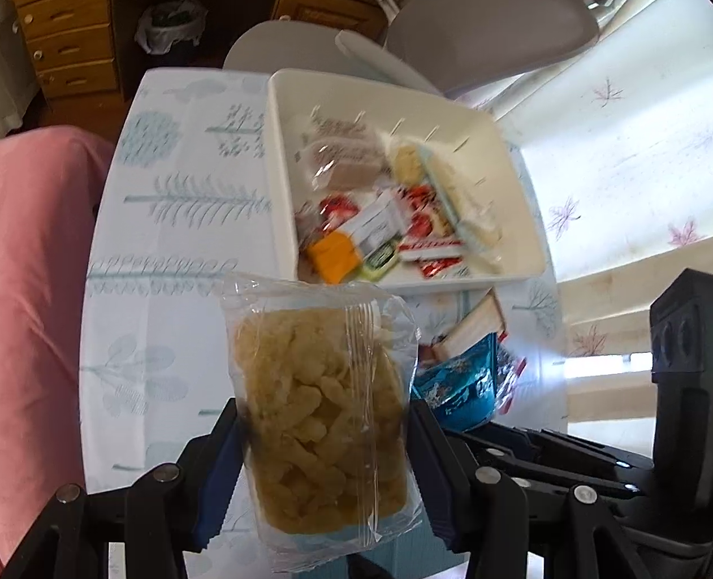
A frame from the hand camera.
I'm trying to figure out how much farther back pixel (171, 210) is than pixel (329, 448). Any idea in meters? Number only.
0.216
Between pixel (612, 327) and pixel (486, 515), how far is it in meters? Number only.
0.505
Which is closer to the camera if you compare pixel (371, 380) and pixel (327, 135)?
pixel (371, 380)
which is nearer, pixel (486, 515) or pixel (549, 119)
pixel (486, 515)
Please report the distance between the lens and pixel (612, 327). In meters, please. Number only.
0.419
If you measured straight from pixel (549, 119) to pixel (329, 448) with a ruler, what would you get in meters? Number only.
0.630
